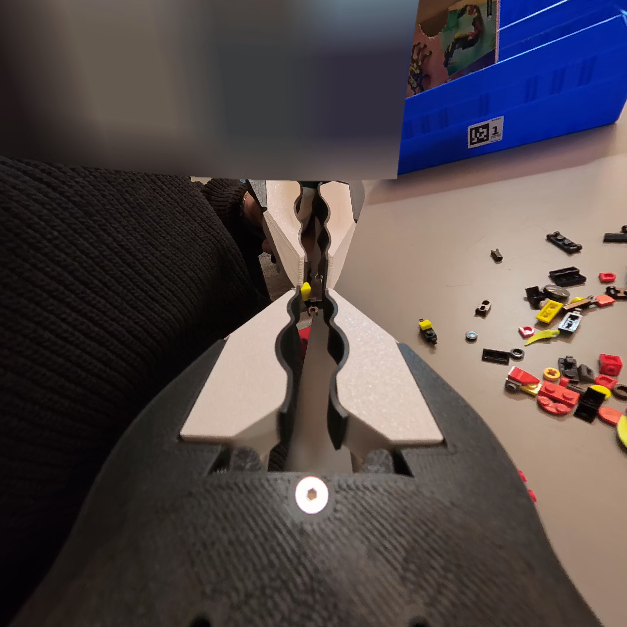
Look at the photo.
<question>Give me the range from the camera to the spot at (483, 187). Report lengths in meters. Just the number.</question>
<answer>0.329</answer>
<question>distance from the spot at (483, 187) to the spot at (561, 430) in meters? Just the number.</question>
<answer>0.297</answer>
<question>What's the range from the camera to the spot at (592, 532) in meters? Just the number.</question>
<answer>0.120</answer>
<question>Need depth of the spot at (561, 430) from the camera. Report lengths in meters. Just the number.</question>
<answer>0.148</answer>
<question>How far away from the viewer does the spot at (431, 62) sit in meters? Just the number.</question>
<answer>0.389</answer>
